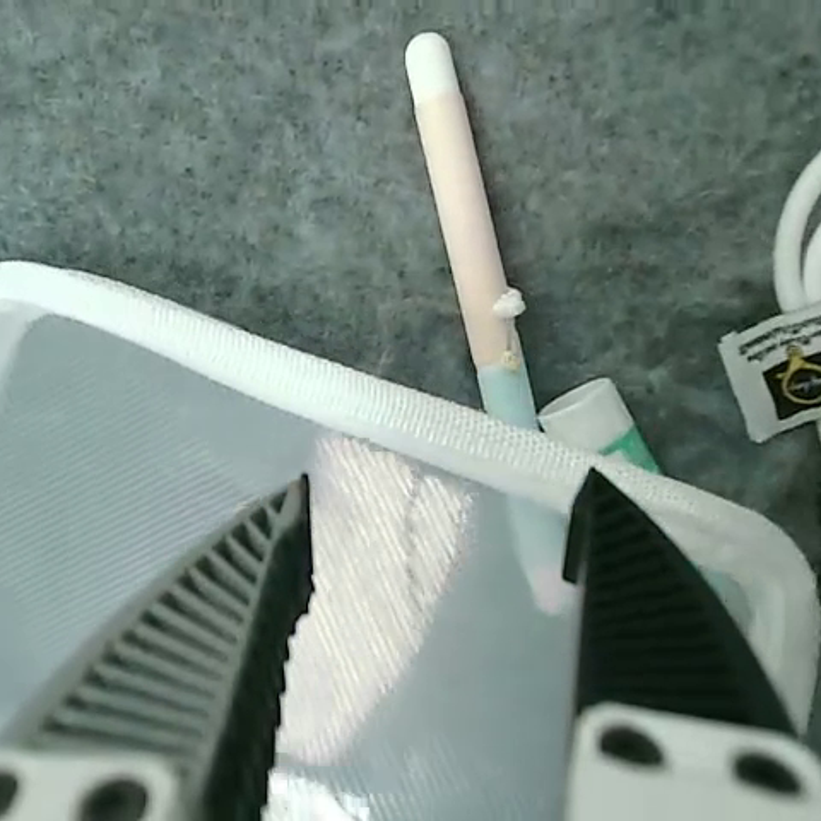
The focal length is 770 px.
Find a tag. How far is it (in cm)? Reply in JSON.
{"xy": [791, 366], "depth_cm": 19.4}
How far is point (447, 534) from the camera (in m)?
0.193
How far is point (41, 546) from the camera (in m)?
0.194
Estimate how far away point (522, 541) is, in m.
0.186
